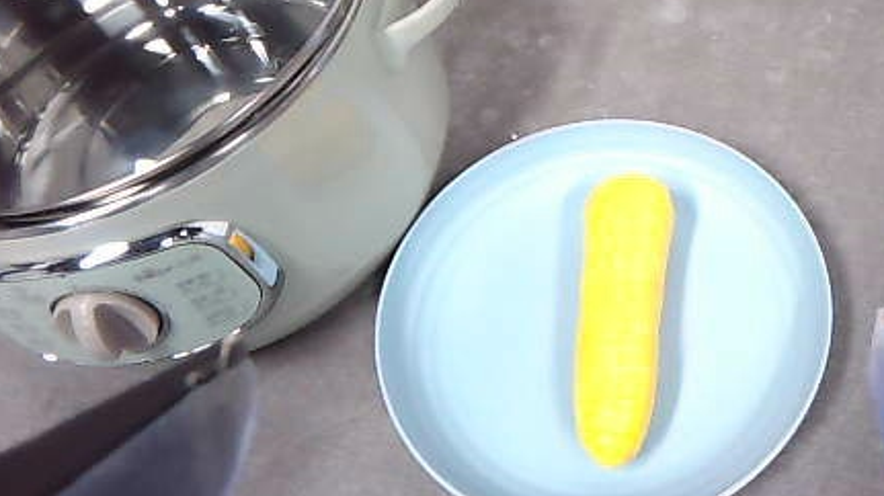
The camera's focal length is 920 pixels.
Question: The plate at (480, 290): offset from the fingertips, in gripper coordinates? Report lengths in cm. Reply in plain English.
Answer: The hand-frame displacement from the fingertips to the plate at (480, 290) is 4 centimeters to the left, 13 centimeters down and 28 centimeters forward.

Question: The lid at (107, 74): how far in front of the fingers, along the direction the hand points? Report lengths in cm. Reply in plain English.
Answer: The gripper's remaining advance to be level with the lid at (107, 74) is 37 centimeters.

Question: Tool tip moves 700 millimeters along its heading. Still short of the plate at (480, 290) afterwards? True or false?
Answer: false

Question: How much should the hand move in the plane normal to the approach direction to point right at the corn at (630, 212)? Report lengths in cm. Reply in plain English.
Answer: Aligning the claw with the corn at (630, 212) in gripper coordinates takes 3 centimeters to the right and 9 centimeters down.

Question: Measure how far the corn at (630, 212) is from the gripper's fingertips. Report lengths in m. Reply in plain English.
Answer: The corn at (630, 212) sits 0.28 meters from the gripper's fingertips.

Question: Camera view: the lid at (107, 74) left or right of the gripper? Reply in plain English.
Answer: Relative to the end effector, the lid at (107, 74) falls on the left.

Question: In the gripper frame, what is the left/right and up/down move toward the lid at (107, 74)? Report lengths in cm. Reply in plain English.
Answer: To line the gripper up with the lid at (107, 74) in its own frame, it should move 24 centimeters to the left and 5 centimeters down.

